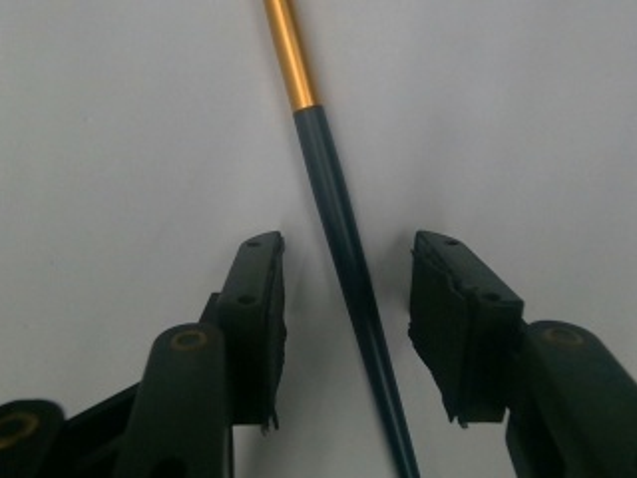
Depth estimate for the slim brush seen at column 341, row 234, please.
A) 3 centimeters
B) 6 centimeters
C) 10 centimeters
C
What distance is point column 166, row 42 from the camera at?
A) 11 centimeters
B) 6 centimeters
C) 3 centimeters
A
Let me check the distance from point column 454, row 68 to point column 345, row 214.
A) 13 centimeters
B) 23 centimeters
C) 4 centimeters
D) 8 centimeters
C
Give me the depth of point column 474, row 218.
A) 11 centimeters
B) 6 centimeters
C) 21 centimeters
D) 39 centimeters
A
